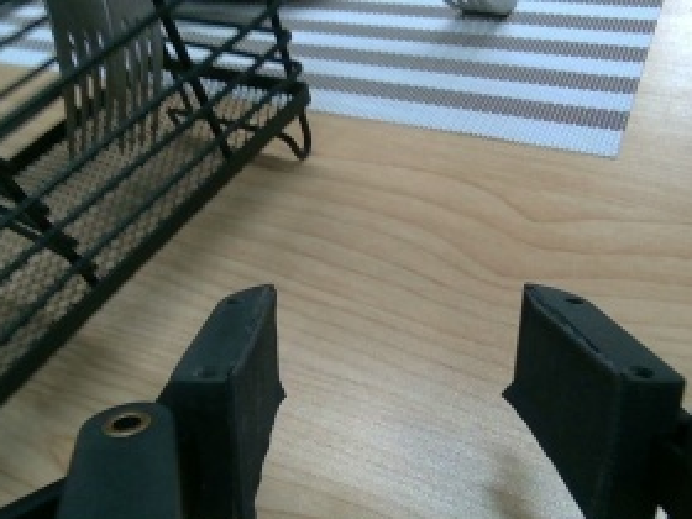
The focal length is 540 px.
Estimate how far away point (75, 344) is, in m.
0.169
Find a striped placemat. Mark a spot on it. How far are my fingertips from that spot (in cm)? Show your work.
Where the fingertips would meet: at (395, 327), depth ≈ 11.2 cm
Striped placemat: at (525, 77), depth ≈ 21.6 cm
Forward = object depth - fingertip depth = 21.6 - 11.2 = 10.4 cm
Right of the fingertips ≈ 6.1 cm
Down from the fingertips ≈ -9.5 cm
Distance = sqrt(forward^2 + right^2 + down^2) = sqrt(10.4^2 + 6.1^2 + (-9.5)^2) = 15.3 cm
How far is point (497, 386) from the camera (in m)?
0.139
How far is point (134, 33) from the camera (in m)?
0.144
